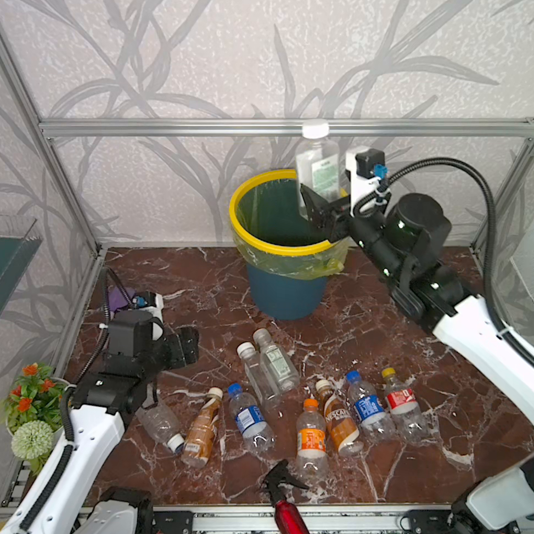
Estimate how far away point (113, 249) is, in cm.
125.3
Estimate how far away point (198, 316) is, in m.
1.081
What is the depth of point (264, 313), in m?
1.084
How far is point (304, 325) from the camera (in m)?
1.060
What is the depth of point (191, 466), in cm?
82.7
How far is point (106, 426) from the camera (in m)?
0.513
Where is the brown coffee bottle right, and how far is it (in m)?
(338, 416), 0.840 m
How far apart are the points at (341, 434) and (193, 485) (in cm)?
31.5
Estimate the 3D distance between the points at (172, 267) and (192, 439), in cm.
54.5
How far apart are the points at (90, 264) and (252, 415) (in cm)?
75.1
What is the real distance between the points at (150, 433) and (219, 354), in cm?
24.7
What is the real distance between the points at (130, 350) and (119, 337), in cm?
2.6
